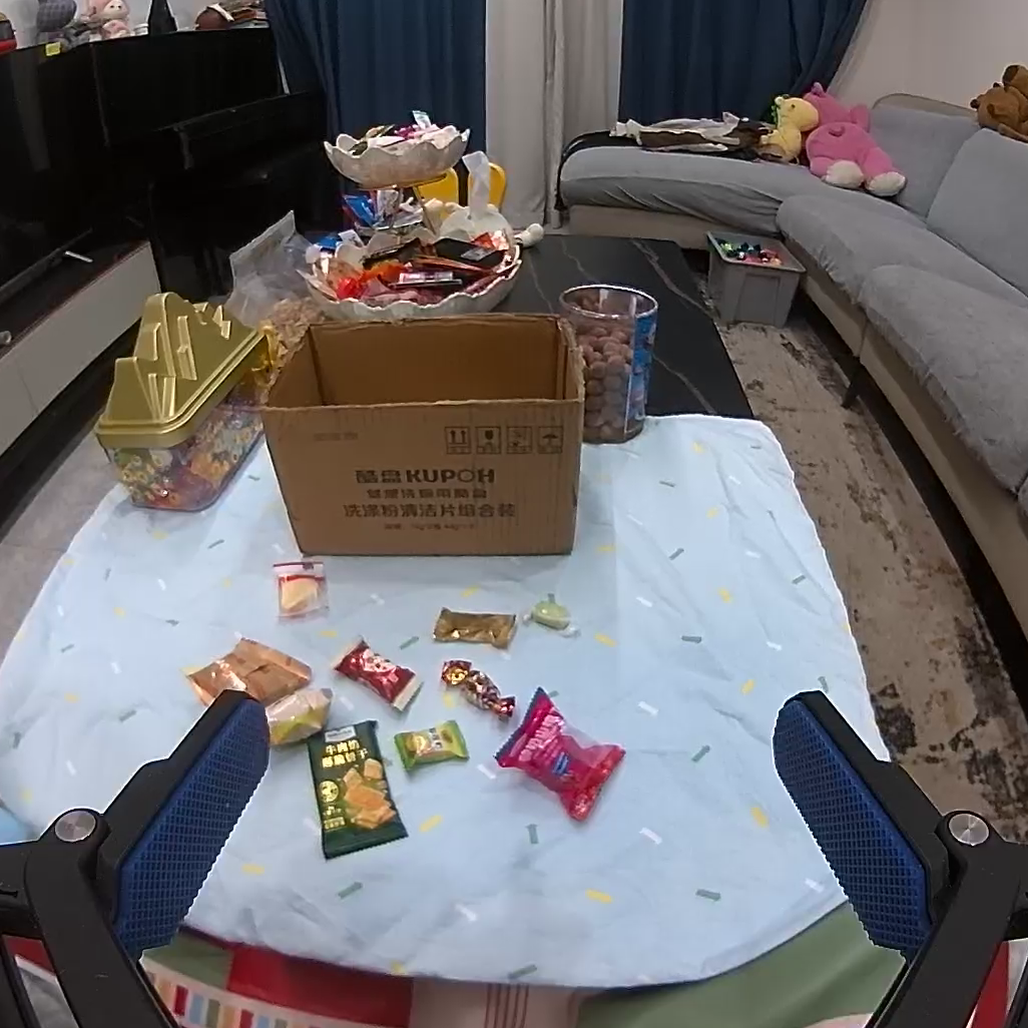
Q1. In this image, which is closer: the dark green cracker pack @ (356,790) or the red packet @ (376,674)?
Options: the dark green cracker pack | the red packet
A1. the dark green cracker pack

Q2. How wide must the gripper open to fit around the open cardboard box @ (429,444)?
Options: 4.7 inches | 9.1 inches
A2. 9.1 inches

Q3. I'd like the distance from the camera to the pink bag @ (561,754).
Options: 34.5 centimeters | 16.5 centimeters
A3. 34.5 centimeters

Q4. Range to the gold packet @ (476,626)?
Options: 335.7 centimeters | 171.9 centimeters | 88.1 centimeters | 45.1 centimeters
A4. 45.1 centimeters

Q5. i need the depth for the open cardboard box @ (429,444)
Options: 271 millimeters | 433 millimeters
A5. 433 millimeters

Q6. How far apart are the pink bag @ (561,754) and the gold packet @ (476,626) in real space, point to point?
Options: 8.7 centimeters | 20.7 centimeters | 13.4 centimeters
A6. 13.4 centimeters

